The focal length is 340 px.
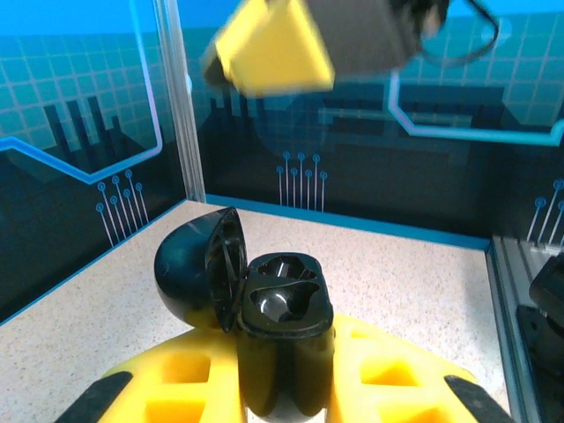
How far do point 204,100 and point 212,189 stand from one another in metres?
0.24

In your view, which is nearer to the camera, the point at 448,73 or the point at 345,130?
the point at 448,73

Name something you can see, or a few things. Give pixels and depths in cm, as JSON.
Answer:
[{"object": "black charging case", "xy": [284, 335], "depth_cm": 6.0}]

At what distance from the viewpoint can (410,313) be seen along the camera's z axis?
1.708 ft

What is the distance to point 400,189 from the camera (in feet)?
2.41

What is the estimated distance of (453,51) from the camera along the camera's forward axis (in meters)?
0.59

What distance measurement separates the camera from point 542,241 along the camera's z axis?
2.181 feet

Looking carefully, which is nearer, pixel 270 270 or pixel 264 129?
pixel 270 270

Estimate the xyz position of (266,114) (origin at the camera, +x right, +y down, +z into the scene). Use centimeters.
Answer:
(-3.5, -22.1, 78.3)

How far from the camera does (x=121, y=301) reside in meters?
0.57

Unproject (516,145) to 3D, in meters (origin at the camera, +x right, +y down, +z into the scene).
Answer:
(0.425, -0.118, 0.614)

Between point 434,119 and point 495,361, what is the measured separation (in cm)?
42.5

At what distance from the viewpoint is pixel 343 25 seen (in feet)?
0.41

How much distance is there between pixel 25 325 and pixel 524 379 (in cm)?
70.6

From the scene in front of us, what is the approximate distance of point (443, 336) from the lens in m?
0.48

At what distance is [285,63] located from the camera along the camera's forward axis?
5.15 inches

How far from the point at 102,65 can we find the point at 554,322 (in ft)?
2.73

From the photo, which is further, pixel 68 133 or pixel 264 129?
pixel 264 129
